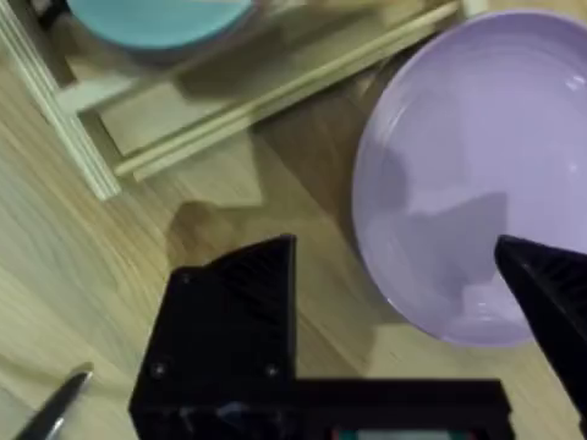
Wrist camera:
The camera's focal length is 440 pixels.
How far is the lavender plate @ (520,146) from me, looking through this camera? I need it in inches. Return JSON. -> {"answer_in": 9.9}
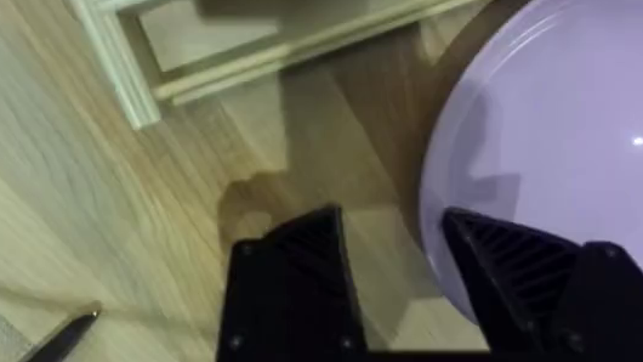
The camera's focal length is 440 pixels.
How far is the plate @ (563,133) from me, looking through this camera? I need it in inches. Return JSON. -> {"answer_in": 8.4}
